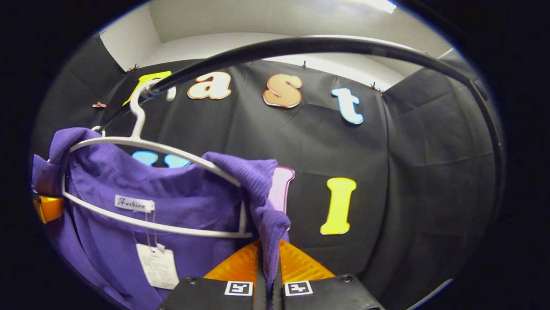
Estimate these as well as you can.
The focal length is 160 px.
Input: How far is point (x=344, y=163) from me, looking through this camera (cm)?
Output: 71.4
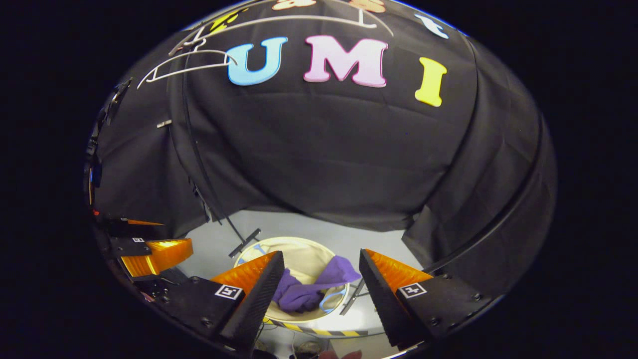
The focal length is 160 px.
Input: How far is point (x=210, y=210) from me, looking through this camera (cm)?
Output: 104.6
